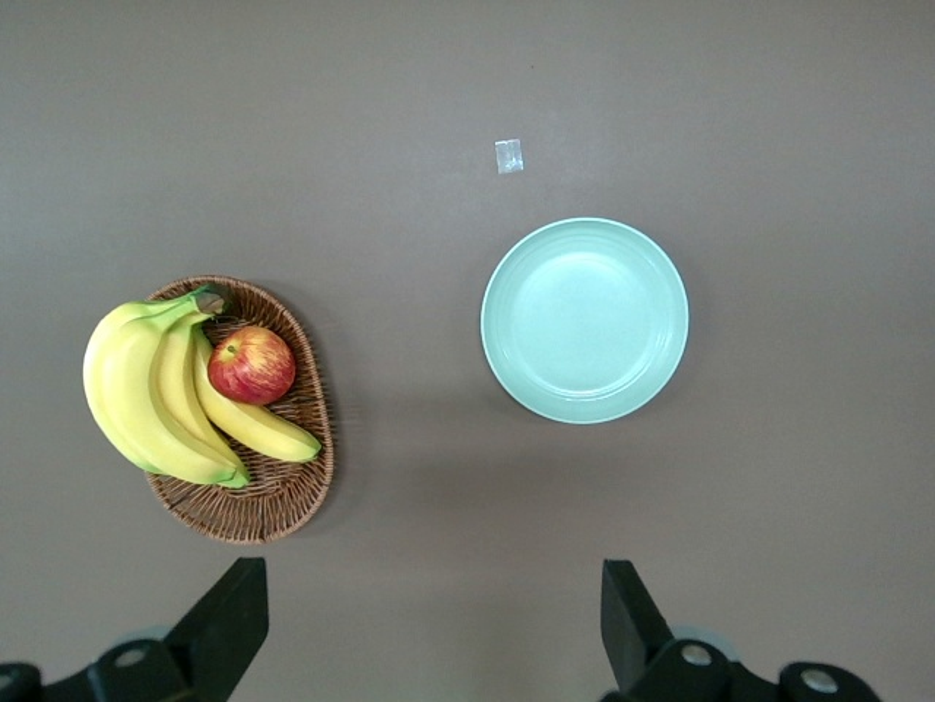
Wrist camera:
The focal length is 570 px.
Input: I'd like to know the width of the plate at column 586, row 303. Answer in centimeters. Answer in JSON.
Output: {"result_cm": 19.5}
